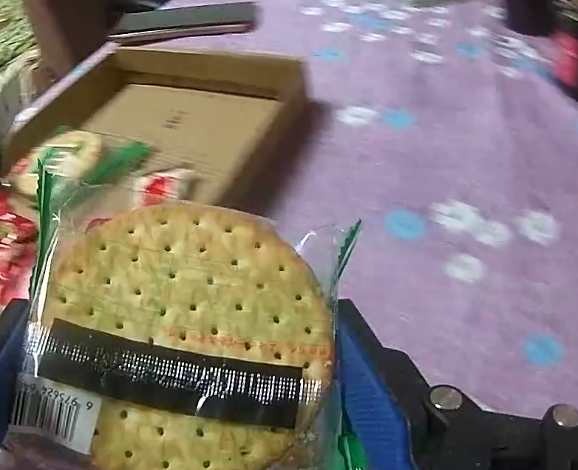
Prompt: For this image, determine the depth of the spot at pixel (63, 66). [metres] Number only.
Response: 1.298

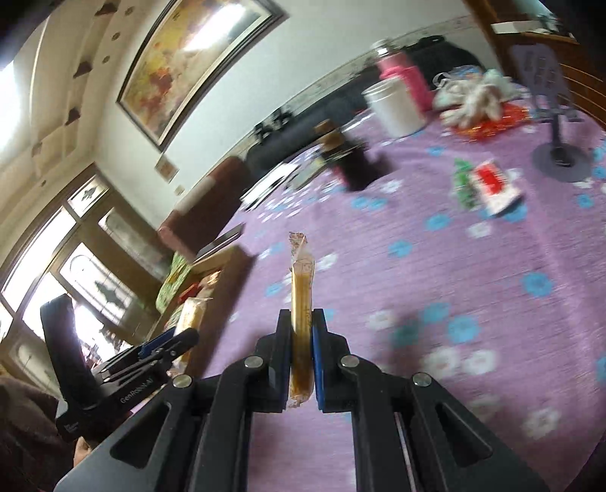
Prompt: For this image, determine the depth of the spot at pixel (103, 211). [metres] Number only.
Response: 2.430

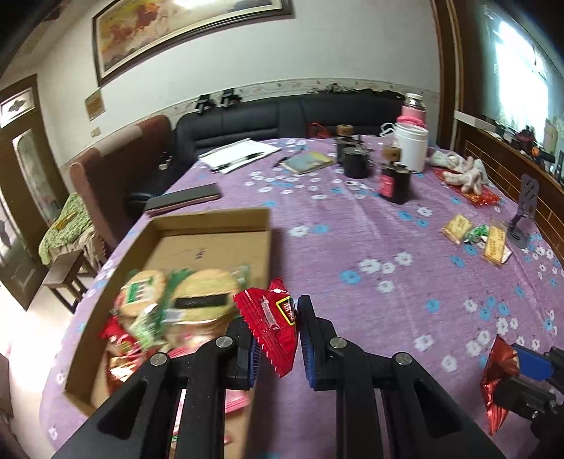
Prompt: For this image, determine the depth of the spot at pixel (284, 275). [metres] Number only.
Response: 0.250

